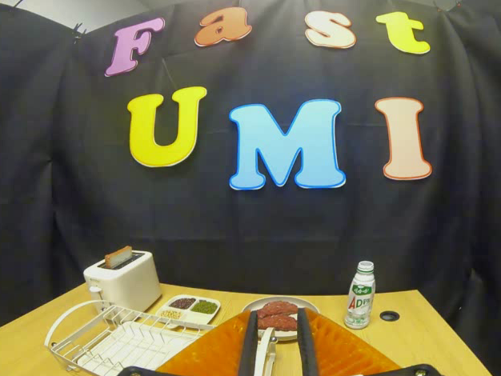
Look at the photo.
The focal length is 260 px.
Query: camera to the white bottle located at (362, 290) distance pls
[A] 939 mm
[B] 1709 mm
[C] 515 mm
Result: [C] 515 mm
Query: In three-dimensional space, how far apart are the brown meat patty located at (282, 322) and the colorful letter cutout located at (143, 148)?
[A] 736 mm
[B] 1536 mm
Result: [A] 736 mm
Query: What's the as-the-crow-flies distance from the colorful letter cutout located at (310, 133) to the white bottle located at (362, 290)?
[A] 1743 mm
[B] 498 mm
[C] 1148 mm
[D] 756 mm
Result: [B] 498 mm
